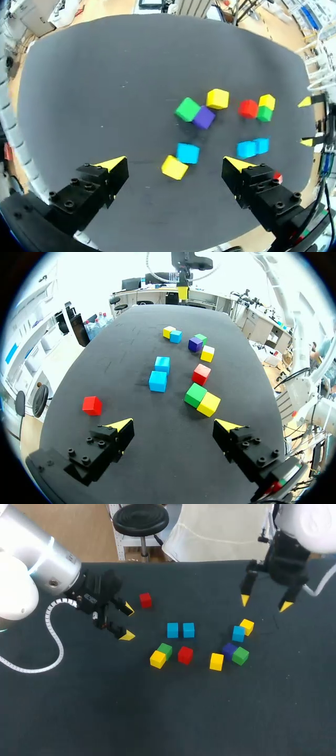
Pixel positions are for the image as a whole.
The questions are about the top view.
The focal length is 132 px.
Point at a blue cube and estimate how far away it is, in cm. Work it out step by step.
Position in the image: (187, 152)
Endpoints: (176, 152), (199, 155)
Apparent size = sqrt((199 - 176)^2 + (155 - 152)^2) = 23 px
True size ≈ 3.9 cm
Depth = focal length * true size / apparent size = 132 * 3.9 / 23 = 22.4 cm
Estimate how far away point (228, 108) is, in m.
0.269
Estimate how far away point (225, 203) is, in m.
0.249
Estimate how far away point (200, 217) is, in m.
0.234
